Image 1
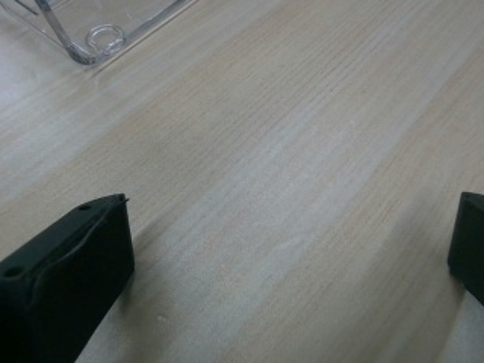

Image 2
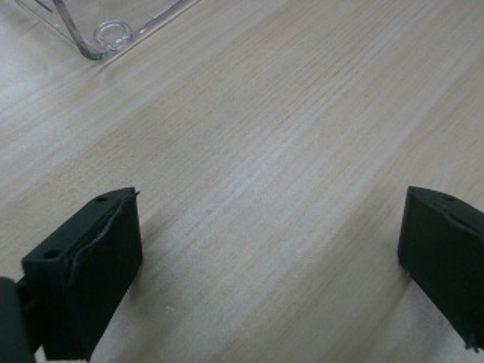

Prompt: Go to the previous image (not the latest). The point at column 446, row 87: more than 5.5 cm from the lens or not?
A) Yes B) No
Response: A

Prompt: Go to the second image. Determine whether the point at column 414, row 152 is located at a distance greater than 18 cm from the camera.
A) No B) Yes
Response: A

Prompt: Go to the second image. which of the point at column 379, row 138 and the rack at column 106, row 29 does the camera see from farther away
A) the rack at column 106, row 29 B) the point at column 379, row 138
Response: A

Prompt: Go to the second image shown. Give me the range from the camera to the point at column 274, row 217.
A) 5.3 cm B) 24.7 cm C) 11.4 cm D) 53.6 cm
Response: C

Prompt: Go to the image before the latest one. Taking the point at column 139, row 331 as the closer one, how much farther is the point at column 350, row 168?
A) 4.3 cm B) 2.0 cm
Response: B

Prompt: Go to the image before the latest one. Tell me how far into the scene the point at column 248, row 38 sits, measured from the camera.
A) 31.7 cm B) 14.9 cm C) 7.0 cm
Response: B

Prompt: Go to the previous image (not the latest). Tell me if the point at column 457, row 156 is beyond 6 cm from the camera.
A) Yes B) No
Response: A

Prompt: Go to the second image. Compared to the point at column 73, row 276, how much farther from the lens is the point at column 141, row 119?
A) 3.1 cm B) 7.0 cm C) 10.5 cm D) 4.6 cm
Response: B

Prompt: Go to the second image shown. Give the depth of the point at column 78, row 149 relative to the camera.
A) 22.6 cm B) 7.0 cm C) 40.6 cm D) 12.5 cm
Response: D

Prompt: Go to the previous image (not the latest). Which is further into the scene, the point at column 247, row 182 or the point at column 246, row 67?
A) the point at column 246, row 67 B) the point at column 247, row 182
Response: A

